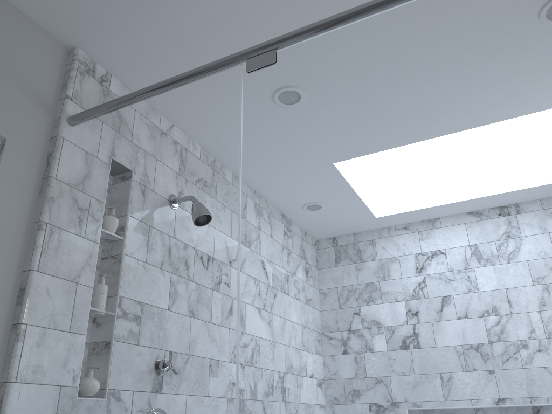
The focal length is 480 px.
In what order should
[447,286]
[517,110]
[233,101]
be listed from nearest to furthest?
[517,110], [447,286], [233,101]

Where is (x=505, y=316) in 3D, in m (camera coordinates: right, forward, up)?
(2.37, 4.95, -1.14)

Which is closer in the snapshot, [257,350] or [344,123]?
[257,350]

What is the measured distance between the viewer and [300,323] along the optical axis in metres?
5.43

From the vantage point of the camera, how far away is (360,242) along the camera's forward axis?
613 cm

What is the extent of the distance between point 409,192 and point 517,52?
196cm

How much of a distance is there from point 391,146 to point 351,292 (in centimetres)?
181

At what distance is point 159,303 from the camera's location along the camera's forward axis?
4.69 meters

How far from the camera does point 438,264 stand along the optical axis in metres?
5.58

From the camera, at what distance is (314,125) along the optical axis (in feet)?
18.6

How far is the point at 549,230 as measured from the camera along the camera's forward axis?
527 cm

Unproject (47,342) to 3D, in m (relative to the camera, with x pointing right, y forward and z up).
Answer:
(-2.02, 4.23, -1.20)

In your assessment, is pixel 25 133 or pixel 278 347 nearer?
pixel 25 133

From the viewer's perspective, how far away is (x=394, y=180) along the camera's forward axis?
6.20 metres

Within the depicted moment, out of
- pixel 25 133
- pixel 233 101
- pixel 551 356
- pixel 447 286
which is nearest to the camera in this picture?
pixel 25 133

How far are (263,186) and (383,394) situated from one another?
2744mm

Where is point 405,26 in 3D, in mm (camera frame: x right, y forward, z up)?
(1417, 5224, 1976)

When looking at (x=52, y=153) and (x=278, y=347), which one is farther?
(x=278, y=347)

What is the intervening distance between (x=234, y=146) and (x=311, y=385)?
290cm

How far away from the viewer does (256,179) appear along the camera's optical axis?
5977 millimetres

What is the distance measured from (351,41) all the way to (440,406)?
3.95 m

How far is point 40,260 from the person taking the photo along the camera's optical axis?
4.91 ft

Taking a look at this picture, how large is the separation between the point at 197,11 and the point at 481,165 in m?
4.98
